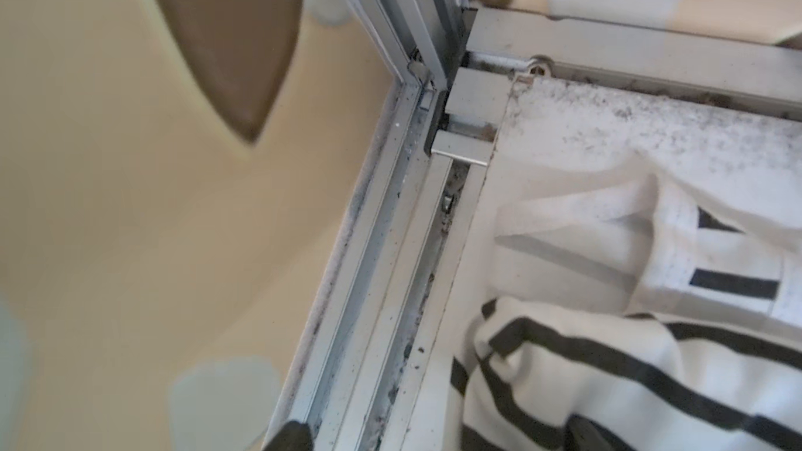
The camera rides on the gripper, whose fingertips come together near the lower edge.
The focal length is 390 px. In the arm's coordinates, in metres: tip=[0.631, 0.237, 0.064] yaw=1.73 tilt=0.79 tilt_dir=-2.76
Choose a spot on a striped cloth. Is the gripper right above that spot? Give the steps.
Striped cloth: pixel (729, 387)
Spot straight below the gripper: (435, 447)
Gap right in the image ≈ 0.071 m
Gap up in the image ≈ 0.013 m
Image right, in the arm's axes = (cos(yaw), sin(yaw)) = (cos(1.73), sin(1.73)) = (-0.159, 0.987)
Image up, in the arm's axes = (-sin(yaw), cos(yaw)) = (-0.987, -0.159)
Move = gap right × image right + gap up × image up = 0.071 × (-0.159, 0.987) + 0.013 × (-0.987, -0.159) = (-0.024, 0.068) m
Target = tip + move = (0.631, 0.237) + (-0.024, 0.068) = (0.607, 0.305) m
Length of the move = √((-0.024)² + 0.068²) = 0.072 m
Lined up (within 0.02 m)? 0.072 ≥ 0.02, so no
